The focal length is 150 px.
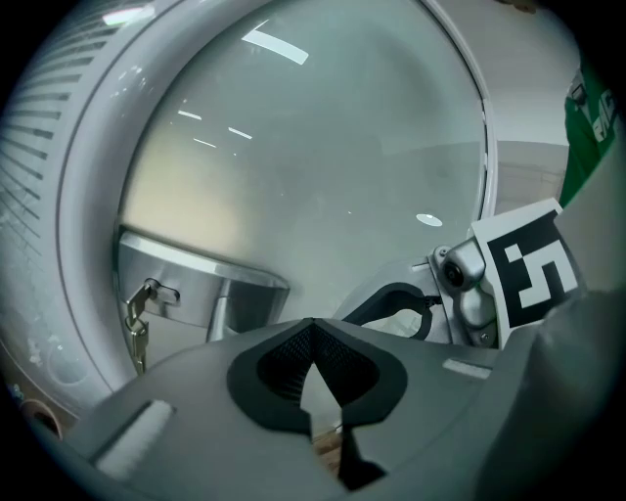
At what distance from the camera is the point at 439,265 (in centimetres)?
9.3

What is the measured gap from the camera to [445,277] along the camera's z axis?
0.09 meters

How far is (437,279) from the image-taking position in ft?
0.30

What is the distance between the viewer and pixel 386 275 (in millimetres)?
113

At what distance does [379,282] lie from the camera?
113 mm

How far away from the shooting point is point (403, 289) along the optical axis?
0.10 m

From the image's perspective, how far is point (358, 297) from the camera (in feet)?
0.38

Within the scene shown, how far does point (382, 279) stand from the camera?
0.369 ft

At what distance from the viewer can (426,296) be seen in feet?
0.30
